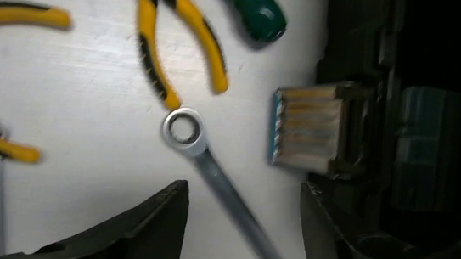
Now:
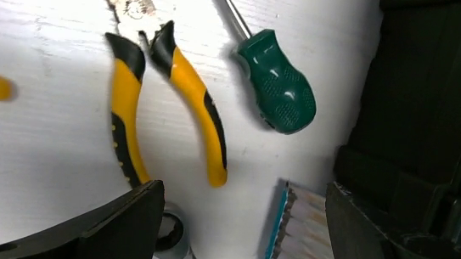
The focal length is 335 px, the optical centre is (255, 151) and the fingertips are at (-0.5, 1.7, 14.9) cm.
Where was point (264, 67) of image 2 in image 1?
out of view
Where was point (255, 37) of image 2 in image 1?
out of view
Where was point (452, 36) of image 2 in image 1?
out of view
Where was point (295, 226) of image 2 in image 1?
[290, 122]
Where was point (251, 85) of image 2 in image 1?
[236, 9]
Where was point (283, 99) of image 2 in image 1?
[260, 13]
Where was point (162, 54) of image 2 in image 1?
out of view
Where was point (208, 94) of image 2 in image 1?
[205, 18]
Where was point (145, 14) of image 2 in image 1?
out of view
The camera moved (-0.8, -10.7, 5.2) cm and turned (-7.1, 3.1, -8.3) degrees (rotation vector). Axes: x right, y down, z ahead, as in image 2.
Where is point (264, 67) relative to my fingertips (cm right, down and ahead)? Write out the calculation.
Match in image 1: out of view, so can't triangulate
Estimated depth ≈ 18.1 cm
Right of the camera = (x − centre x) × depth ÷ focal length = (264 − 255) × 18.1 ÷ 335 = 0.5 cm
Down from the camera = (y − centre y) × depth ÷ focal length = (67 − 151) × 18.1 ÷ 335 = -4.5 cm
Offset = (right, down, depth) − fingertips = (0.5, -4.5, 18.1) − (-0.5, 1.7, 14.9) = (1.0, -6.2, 3.2) cm
Would the fingertips close on that exact spot? no
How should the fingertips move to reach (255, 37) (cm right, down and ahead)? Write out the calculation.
Match in image 1: out of view, so can't triangulate
Estimated depth ≈ 17.8 cm
Right of the camera = (x − centre x) × depth ÷ focal length = (255 − 255) × 17.8 ÷ 335 = 0.0 cm
Down from the camera = (y − centre y) × depth ÷ focal length = (37 − 151) × 17.8 ÷ 335 = -6.1 cm
Offset = (right, down, depth) − fingertips = (0.0, -6.1, 17.8) − (-0.5, 1.7, 14.9) = (0.5, -7.8, 2.9) cm
Would the fingertips close on that exact spot? no
